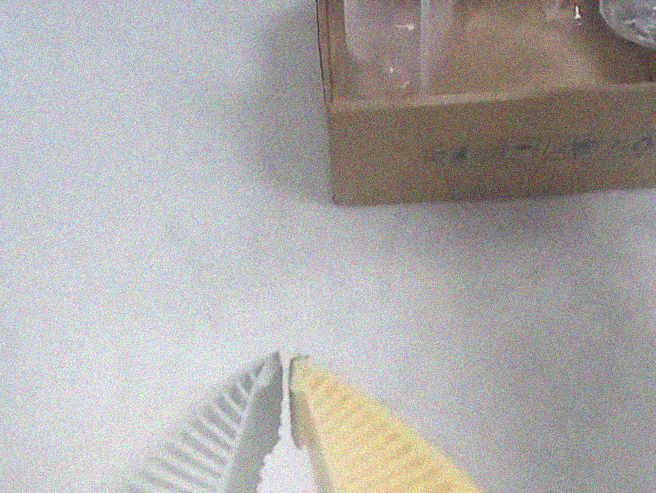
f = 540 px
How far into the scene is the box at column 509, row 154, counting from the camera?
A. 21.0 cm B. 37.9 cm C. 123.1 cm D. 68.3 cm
A. 21.0 cm
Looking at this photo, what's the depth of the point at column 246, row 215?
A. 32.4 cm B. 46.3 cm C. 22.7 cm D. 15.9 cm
C. 22.7 cm
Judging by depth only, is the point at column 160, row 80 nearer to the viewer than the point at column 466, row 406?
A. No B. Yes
A. No
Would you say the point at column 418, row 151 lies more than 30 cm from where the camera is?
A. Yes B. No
B. No
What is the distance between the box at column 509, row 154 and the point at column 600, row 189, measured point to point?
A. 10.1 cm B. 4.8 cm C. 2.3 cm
B. 4.8 cm
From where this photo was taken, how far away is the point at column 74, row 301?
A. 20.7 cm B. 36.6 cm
A. 20.7 cm
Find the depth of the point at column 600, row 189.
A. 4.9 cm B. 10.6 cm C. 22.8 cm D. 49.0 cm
C. 22.8 cm
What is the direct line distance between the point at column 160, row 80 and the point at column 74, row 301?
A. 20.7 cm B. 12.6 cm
B. 12.6 cm
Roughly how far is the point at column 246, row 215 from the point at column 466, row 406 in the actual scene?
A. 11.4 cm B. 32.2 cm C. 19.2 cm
A. 11.4 cm
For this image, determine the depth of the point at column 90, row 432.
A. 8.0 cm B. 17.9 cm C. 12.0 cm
B. 17.9 cm
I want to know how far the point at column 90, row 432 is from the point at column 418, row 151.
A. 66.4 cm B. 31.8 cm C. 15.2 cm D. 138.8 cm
C. 15.2 cm
